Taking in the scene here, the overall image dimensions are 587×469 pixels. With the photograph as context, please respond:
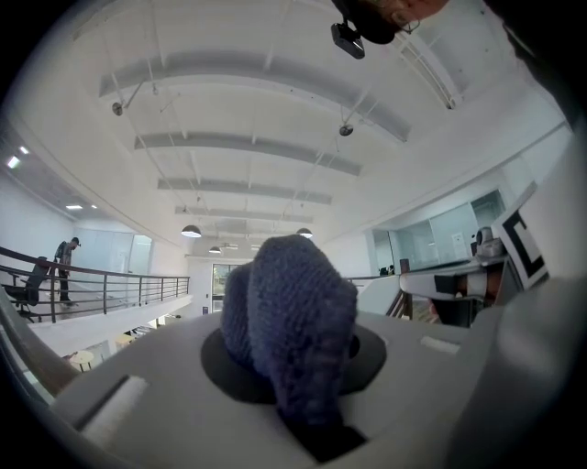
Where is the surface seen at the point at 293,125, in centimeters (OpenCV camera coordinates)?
(-0.1, -183.6, 192.3)

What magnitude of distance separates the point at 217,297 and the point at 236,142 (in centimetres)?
599.6

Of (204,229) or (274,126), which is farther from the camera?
(204,229)

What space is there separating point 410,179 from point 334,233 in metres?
2.40

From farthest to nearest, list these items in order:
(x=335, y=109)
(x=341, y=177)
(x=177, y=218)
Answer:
(x=177, y=218), (x=341, y=177), (x=335, y=109)

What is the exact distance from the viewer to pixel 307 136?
7.044 ft

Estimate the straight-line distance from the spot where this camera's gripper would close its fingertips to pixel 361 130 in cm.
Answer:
290.6

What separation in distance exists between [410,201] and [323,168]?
1.87 m

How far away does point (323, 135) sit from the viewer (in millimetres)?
2112

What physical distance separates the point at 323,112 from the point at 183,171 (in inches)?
123.93

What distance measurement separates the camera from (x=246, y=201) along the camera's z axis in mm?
3948

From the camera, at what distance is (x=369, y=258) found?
9.684ft

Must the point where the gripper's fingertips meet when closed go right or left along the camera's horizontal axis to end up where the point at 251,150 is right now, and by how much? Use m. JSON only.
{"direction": "left", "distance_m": 0.748}

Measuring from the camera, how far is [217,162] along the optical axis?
2543 mm

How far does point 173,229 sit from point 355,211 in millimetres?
5636

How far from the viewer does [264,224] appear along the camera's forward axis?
5382 millimetres

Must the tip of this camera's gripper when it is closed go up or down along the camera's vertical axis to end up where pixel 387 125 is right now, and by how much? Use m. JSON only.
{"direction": "up", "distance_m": 1.861}

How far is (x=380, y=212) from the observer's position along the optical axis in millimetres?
2507

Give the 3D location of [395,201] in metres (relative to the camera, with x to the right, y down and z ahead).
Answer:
(1.867, -0.635, 2.165)

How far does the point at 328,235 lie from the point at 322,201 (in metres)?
1.05

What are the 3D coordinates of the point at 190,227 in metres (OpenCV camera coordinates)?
(-2.180, -0.195, 2.568)

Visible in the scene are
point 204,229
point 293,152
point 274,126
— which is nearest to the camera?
point 274,126

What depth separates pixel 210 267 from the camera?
222.04 inches

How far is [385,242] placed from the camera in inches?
149.41

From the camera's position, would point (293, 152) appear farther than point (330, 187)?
No

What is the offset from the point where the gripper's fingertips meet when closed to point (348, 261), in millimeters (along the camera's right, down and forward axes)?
(1484, 611, 3437)

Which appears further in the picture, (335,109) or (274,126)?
(274,126)
